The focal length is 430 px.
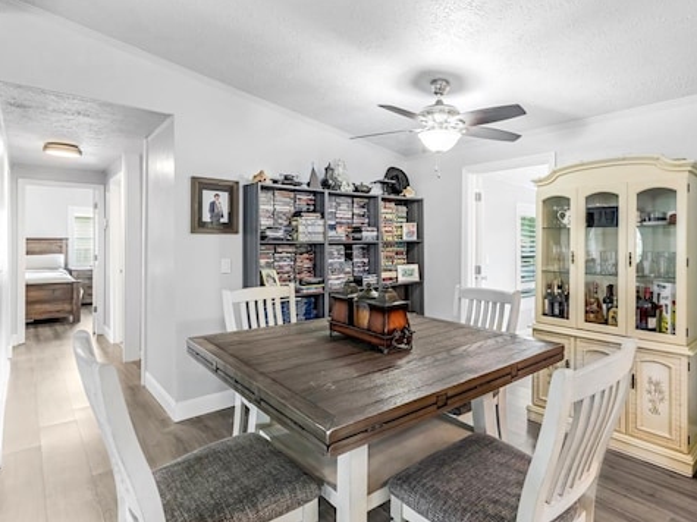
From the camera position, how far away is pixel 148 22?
273cm

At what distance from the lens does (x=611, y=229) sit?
2778mm

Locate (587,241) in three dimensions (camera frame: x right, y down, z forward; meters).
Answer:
(1.71, -0.14, 2.87)

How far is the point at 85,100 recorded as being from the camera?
304 centimetres

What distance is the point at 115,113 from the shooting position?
332 cm

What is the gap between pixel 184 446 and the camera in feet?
9.71

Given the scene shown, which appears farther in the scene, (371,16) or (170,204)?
(170,204)

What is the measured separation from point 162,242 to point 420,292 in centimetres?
247

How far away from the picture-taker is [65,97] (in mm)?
3004

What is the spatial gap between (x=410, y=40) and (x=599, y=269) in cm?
199

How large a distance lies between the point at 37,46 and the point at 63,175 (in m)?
3.46

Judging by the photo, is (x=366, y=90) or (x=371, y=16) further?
(x=366, y=90)

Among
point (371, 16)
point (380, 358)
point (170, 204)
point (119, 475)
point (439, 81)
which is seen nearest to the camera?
point (119, 475)

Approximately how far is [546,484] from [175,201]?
10.0ft

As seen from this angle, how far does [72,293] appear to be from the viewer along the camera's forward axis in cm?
706

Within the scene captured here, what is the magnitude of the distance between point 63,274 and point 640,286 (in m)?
8.19

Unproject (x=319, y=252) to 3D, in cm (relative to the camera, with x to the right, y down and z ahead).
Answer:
(-24, -8, 390)

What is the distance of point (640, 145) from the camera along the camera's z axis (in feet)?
9.06

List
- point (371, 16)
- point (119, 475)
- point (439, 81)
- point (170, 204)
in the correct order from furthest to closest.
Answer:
point (170, 204) → point (439, 81) → point (371, 16) → point (119, 475)

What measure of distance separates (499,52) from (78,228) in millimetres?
9499

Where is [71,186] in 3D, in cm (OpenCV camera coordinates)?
(-359, -99, 600)

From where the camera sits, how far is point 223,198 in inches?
139
